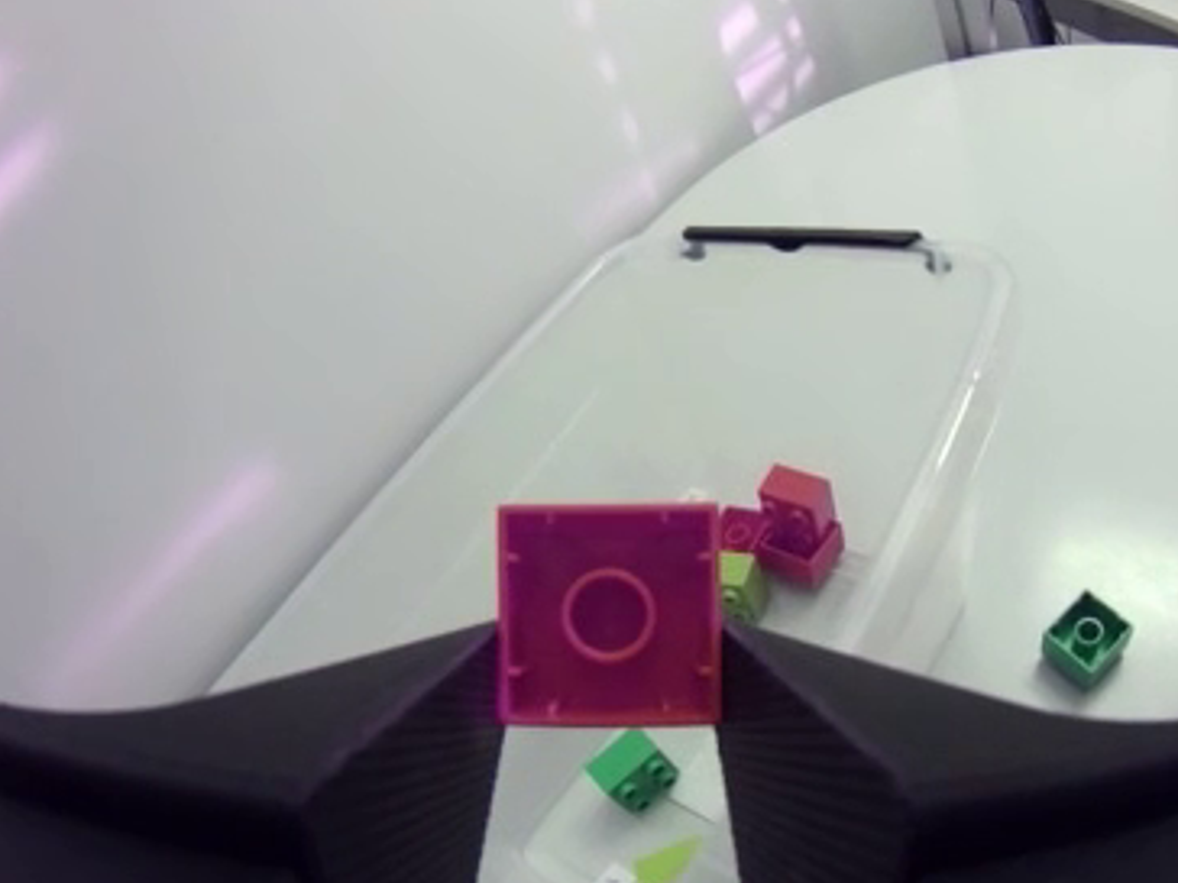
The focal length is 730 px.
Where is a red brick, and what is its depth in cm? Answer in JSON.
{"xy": [613, 609], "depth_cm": 10.2}
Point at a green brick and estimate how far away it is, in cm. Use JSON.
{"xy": [1089, 642], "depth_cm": 26.8}
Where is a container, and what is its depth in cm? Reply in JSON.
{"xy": [901, 302], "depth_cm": 25.5}
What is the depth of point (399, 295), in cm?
58.5
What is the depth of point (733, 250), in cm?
29.2
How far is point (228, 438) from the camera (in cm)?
50.6
